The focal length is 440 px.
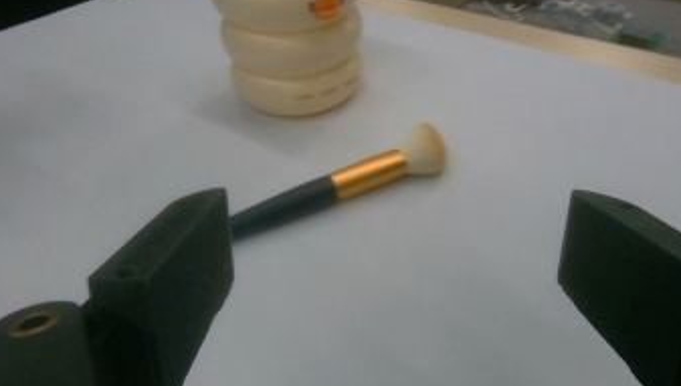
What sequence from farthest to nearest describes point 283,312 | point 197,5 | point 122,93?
point 197,5 > point 122,93 > point 283,312

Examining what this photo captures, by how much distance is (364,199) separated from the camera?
0.264 m

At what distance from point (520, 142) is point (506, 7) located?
217.6 cm

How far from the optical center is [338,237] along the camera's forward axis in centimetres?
24.4

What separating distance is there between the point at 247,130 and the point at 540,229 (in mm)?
207

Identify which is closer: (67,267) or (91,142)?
(67,267)

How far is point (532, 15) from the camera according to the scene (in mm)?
2078

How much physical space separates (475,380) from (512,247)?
0.077m

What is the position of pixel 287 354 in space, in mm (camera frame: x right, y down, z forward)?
(-23, 72, 197)

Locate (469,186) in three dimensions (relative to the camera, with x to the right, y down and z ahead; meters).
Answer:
(0.079, -0.004, 0.267)

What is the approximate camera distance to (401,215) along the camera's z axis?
0.253 metres

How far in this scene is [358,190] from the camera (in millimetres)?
258

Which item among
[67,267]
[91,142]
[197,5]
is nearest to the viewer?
[67,267]

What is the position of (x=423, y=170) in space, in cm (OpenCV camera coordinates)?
(5.1, -1.4, 26.6)

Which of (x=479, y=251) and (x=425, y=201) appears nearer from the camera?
(x=479, y=251)

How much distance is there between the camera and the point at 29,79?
15.41 inches

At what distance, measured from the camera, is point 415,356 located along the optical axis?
19.3 centimetres

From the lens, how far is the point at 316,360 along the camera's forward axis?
0.194 meters

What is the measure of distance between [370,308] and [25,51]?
43.8 centimetres

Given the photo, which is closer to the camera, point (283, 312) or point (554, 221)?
point (283, 312)

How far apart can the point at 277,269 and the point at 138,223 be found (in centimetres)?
9.2

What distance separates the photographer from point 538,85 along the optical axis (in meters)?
0.346
